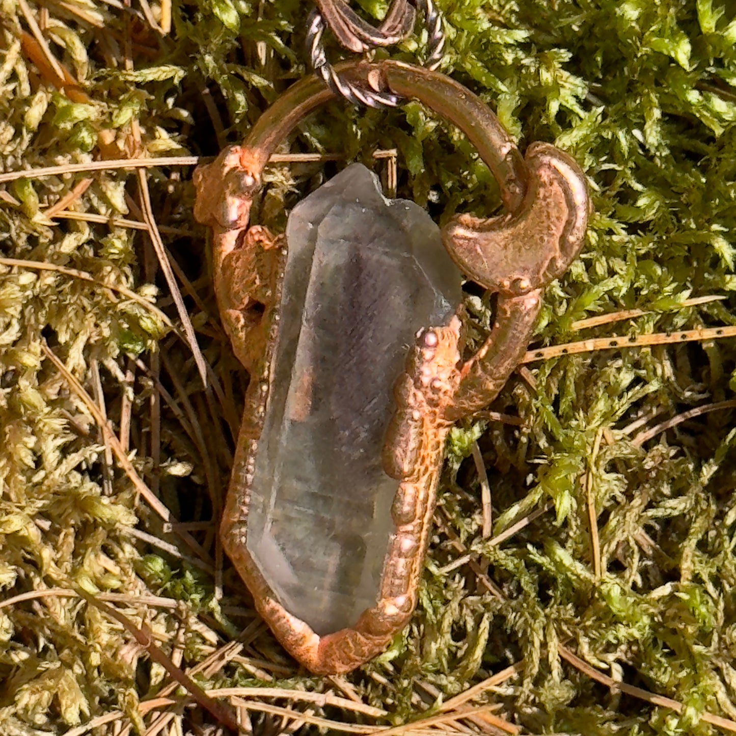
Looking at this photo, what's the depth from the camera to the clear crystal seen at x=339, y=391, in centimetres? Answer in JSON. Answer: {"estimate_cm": 12.7}
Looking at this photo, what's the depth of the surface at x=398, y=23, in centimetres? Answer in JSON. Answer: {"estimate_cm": 12.2}
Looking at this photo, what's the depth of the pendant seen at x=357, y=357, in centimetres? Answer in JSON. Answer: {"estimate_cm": 12.6}
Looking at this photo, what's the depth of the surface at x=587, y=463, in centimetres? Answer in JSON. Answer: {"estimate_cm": 13.3}
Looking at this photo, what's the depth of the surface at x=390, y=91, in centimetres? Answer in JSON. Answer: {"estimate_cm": 12.4}
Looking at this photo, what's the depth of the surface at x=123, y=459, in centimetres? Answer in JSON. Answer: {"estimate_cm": 13.8}
